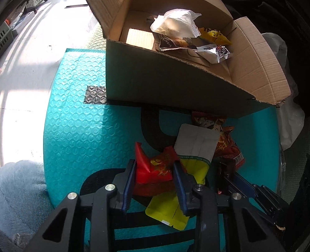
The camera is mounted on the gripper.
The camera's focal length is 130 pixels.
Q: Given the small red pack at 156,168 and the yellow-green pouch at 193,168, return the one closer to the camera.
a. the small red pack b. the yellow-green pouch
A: a.
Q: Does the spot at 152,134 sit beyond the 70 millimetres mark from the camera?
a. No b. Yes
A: b.
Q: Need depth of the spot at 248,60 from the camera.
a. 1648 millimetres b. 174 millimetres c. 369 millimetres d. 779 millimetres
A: b.
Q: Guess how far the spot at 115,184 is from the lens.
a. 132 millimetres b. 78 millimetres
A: b.
